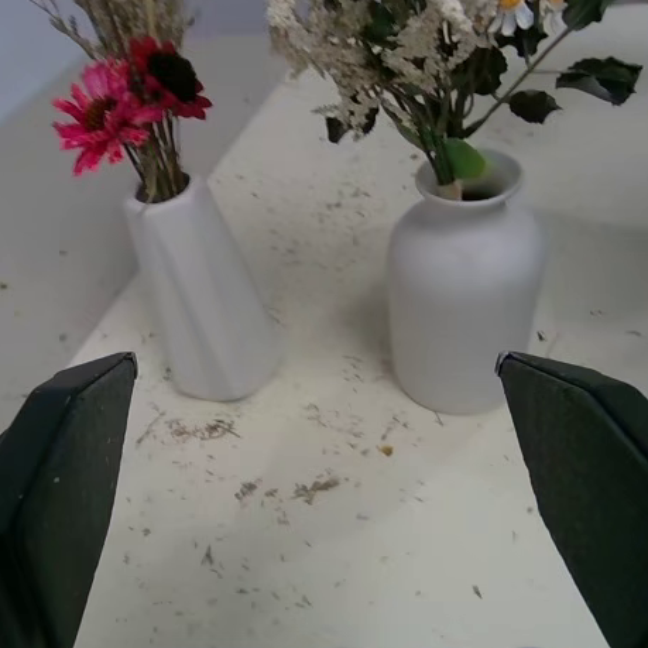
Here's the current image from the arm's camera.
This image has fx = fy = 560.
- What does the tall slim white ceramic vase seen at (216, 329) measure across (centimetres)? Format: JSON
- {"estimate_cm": 5.7}
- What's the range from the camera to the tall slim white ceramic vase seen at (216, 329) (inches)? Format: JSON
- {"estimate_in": 12.4}
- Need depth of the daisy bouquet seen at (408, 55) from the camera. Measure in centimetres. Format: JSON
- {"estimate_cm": 18.5}
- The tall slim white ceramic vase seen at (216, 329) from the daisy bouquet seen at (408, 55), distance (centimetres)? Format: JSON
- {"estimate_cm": 17.5}
